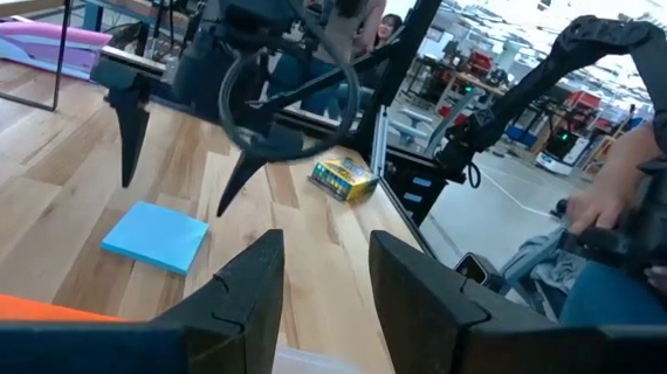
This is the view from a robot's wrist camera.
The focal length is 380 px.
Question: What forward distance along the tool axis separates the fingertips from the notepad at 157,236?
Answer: 0.221 m

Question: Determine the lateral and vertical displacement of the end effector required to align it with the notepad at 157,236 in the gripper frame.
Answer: left by 0.144 m, down by 0.113 m

